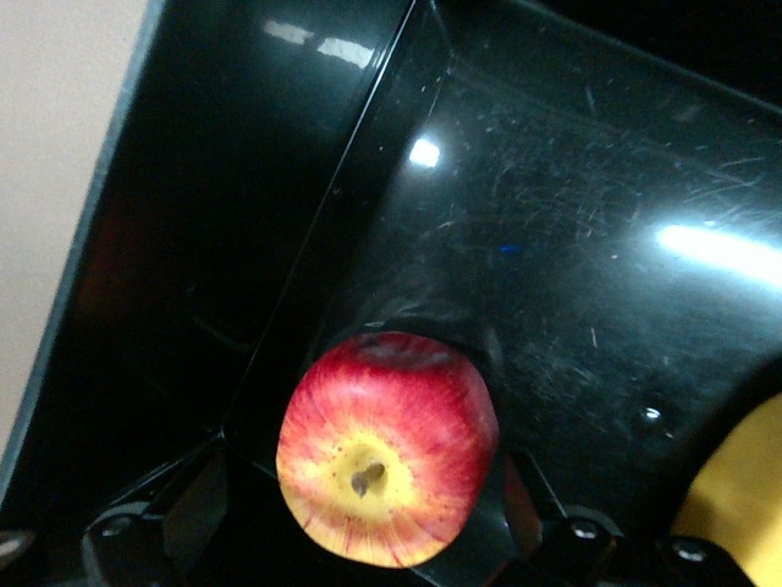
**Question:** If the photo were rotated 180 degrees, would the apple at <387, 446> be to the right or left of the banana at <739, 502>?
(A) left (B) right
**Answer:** B

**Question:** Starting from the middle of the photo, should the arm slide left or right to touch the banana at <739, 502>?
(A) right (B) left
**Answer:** A

